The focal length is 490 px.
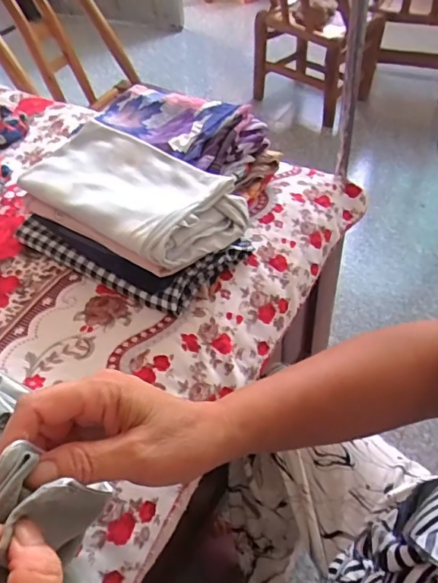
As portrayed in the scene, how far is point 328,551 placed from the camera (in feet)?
1.835

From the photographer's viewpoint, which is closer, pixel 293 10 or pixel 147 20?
pixel 293 10

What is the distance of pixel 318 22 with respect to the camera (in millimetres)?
1508

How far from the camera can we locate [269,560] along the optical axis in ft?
2.303

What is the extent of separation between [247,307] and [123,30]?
6.507 ft

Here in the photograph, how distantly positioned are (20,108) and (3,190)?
0.805 feet

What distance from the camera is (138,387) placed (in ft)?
0.867

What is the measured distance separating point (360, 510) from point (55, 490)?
16.95 inches

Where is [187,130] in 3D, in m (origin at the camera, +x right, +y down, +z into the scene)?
(-0.044, -0.226, 0.691)

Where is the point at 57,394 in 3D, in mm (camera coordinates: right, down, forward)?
(-80, 51, 244)

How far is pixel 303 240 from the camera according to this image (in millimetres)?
662

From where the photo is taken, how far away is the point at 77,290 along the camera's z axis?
61.5 cm

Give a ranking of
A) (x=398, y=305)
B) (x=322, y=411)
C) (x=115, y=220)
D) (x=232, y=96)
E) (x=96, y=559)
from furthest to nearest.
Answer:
(x=232, y=96), (x=398, y=305), (x=115, y=220), (x=96, y=559), (x=322, y=411)

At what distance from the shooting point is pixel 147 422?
0.256m

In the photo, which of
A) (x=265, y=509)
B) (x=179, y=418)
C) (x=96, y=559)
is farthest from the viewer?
(x=265, y=509)

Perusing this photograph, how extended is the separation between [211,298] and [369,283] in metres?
0.736

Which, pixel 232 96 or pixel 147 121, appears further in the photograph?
pixel 232 96

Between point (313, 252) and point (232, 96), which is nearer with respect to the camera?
point (313, 252)

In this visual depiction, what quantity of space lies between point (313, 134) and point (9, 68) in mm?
935

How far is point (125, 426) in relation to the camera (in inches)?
10.19

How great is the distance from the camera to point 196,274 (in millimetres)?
579

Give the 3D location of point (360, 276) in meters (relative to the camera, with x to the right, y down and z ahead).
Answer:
(0.355, -0.038, 1.234)

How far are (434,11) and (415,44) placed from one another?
282 mm
